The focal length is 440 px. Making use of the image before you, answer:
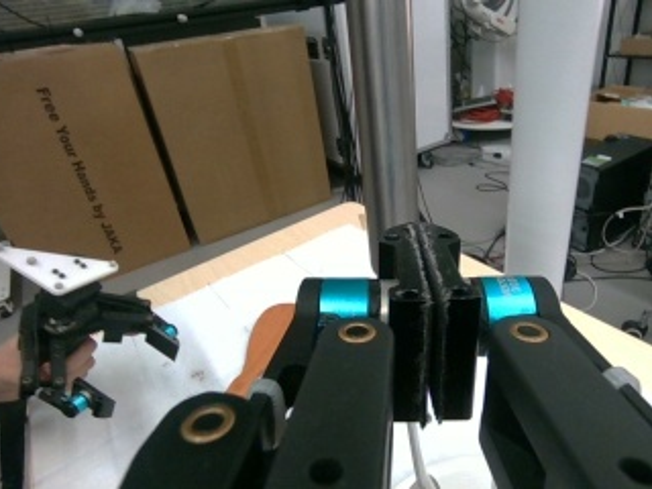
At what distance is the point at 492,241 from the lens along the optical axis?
192.2 centimetres

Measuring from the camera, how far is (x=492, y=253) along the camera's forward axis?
183.7cm

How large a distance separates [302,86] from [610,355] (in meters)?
2.01

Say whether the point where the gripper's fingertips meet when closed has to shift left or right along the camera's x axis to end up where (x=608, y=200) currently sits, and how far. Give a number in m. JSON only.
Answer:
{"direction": "right", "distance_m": 1.053}

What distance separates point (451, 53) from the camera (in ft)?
9.48

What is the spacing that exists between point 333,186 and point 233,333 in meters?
2.07

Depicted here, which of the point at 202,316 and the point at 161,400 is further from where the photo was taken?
the point at 202,316

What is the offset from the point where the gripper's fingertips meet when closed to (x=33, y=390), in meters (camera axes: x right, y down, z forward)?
(-0.263, 0.115, 0.283)

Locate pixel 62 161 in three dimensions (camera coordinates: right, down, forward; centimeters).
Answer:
(-103.8, -32.8, 185.4)

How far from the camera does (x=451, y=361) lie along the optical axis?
0.08 meters

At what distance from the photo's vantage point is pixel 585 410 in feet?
0.17

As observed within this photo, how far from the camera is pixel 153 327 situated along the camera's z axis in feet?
1.57

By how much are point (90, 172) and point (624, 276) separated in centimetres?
214.3

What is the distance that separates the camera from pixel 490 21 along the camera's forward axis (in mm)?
2636

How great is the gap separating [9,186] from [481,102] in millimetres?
2698

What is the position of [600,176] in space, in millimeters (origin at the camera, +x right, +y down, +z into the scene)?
(998, -250, 1517)

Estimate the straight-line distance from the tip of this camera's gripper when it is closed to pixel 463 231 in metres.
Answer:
2.02

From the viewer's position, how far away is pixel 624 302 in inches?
56.09

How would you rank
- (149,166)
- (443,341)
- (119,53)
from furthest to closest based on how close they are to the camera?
(149,166), (119,53), (443,341)

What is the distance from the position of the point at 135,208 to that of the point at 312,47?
119.6cm

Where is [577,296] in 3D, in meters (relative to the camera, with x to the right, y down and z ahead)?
(0.897, 0.185, 1.495)

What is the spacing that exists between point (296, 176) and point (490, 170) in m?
1.16

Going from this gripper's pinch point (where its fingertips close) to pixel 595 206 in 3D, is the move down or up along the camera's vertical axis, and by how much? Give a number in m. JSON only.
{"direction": "up", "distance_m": 0.149}

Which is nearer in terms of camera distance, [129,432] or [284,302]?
[129,432]

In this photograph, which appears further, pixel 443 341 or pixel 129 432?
pixel 129 432

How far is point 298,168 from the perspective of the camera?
235.1 cm

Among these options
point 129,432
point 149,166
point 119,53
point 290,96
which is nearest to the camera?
point 129,432
